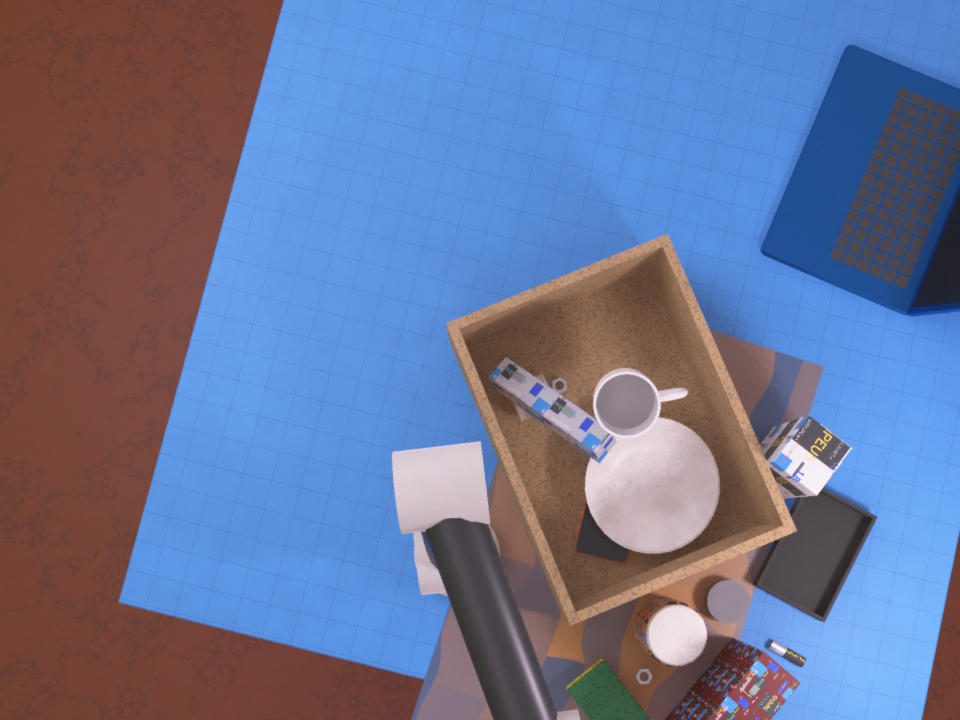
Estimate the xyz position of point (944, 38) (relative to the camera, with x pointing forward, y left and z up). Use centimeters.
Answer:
(190.3, -65.4, 45.2)

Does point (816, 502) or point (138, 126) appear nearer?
point (816, 502)

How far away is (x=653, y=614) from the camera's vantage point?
66.60 inches

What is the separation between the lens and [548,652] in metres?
1.80

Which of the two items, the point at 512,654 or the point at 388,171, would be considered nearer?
the point at 512,654

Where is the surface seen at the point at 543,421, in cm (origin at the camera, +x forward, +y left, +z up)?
(175.4, -8.2, -8.0)

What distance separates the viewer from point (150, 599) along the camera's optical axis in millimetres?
1811

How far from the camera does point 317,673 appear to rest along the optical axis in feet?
8.63

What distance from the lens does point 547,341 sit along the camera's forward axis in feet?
6.06

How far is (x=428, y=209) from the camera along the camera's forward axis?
1875 millimetres

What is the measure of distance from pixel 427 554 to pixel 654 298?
0.49 m

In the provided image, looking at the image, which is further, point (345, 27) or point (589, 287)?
point (345, 27)

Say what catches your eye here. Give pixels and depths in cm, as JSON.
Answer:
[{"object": "cylinder", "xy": [727, 601], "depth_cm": 178.2}, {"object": "bowl", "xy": [654, 489], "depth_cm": 181.0}]

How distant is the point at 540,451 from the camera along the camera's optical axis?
72.02 inches

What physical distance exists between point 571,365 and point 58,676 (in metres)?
1.37

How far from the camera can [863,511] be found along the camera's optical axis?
1793 mm

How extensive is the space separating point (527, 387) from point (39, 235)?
1.41 meters

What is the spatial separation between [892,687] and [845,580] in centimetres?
15.8
